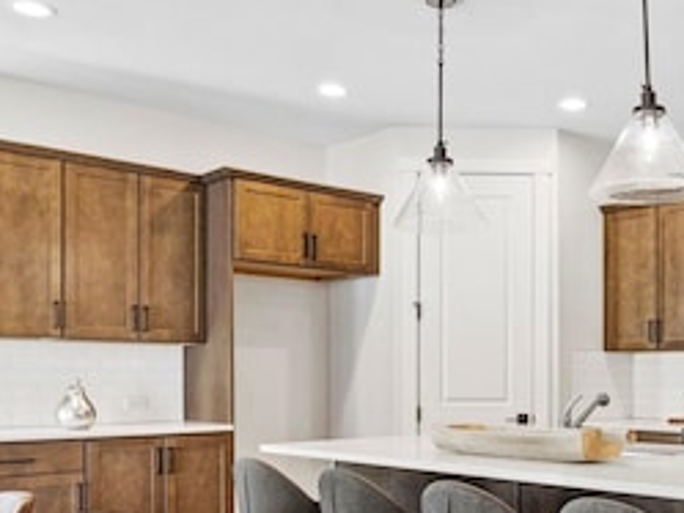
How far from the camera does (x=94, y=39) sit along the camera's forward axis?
189 inches

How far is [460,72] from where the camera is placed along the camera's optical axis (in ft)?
16.1

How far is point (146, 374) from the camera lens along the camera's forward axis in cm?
567

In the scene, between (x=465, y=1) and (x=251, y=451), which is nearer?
(x=465, y=1)

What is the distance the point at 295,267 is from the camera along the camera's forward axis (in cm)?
566

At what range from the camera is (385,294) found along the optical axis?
581 cm

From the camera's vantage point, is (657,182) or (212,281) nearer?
(657,182)

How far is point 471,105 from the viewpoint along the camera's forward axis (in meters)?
5.45

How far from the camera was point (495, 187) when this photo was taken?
5.79 m

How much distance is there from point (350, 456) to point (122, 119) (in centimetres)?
305

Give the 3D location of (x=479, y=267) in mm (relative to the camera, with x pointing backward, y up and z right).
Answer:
(-5703, -64, 848)

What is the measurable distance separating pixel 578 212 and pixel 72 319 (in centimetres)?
300

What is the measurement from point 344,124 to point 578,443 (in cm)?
362

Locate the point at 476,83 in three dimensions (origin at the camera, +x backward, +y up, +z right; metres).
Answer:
(-5.06, 0.92, 0.73)

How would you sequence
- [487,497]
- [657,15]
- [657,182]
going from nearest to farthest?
[487,497], [657,182], [657,15]

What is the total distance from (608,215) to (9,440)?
3717mm

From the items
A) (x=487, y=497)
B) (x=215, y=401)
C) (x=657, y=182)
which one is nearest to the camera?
(x=487, y=497)

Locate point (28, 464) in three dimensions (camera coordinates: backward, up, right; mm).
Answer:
(-4726, -1016, -1460)

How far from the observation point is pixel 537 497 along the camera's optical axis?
3026mm

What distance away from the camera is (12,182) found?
512cm

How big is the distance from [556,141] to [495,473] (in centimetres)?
343

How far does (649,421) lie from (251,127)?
312 centimetres

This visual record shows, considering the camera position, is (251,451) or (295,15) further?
(251,451)
